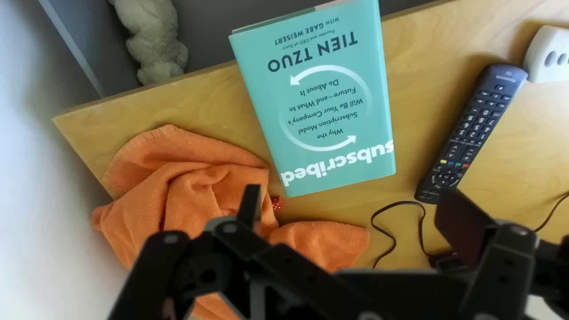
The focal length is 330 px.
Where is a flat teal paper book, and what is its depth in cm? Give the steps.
Location: (320, 100)
Endpoints: (256, 113), (387, 83)
Size in the image = sqrt((387 - 256)**2 + (113 - 83)**2) = 134 px
Physical size ~ 16.0 cm
Depth = focal length * physical size / size in the image = 330 * 16.0 / 134 = 39.4 cm
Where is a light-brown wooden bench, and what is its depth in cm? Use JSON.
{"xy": [524, 151], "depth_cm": 46.9}
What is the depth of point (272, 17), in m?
0.582
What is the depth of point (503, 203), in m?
0.526
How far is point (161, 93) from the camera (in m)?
0.416
